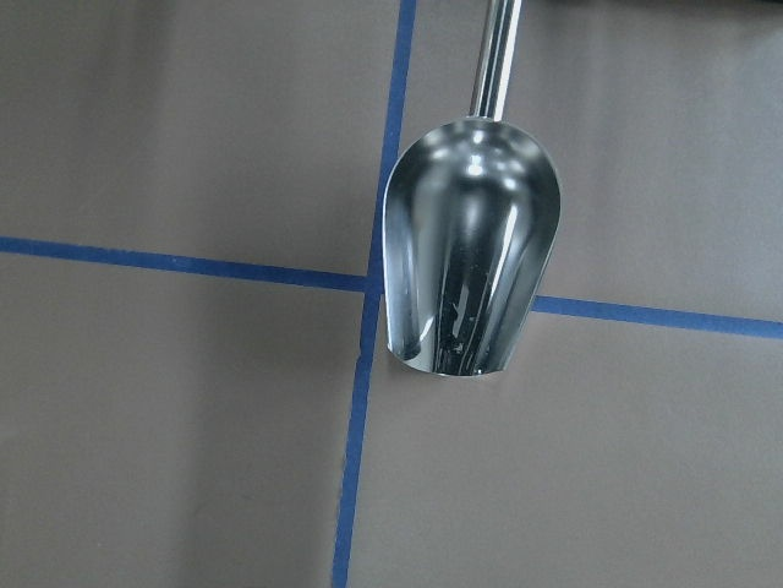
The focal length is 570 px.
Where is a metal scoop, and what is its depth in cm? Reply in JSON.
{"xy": [471, 263], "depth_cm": 31.6}
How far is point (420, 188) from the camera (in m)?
0.314
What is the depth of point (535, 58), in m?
0.353
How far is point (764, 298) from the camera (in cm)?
34.4
